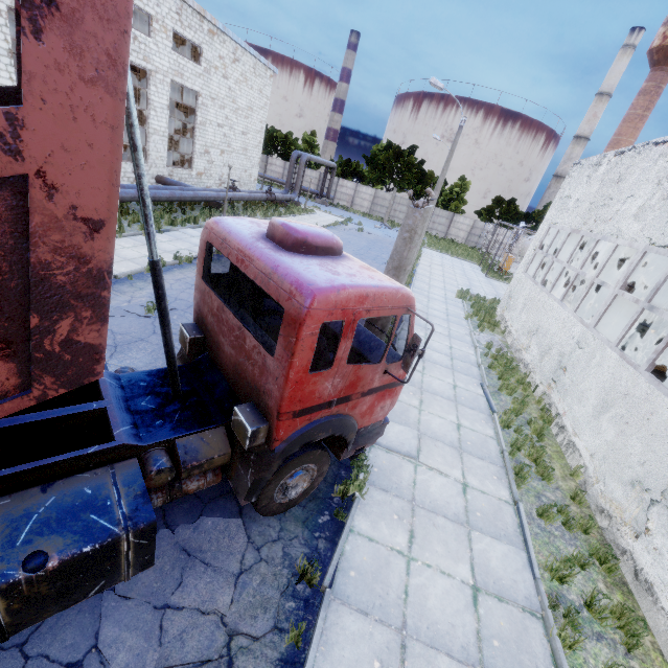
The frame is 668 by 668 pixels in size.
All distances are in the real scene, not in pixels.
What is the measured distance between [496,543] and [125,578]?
5.47 metres

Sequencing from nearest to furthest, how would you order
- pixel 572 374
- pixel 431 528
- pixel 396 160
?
pixel 431 528 → pixel 572 374 → pixel 396 160

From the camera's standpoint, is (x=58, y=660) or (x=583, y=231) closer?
(x=58, y=660)

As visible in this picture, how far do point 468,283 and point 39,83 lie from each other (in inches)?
1025

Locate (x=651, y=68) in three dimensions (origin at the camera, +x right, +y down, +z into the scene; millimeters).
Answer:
(57266, -47874, 60198)

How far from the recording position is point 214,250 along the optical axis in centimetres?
1516

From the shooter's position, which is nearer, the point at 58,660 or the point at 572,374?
the point at 58,660

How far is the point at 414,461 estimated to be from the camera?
6914 mm

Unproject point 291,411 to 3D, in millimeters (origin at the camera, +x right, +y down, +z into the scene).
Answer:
(-486, 878, 3810)

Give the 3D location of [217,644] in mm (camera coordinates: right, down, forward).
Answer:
(-1236, 3309, 3575)

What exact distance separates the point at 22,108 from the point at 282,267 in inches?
93.1

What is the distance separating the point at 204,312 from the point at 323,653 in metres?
4.58

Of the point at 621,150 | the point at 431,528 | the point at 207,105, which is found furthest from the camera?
the point at 207,105

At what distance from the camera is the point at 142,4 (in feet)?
58.3

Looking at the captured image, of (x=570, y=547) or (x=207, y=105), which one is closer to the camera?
(x=570, y=547)

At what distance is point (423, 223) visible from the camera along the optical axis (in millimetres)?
5497

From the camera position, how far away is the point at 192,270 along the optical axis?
1279cm

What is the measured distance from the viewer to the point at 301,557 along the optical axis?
15.3 feet

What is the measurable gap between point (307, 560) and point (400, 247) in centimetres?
494

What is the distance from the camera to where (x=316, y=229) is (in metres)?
4.37

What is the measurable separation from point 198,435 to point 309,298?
2309 mm

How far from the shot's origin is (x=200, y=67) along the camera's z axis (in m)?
22.9

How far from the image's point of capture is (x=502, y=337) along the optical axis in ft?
51.6
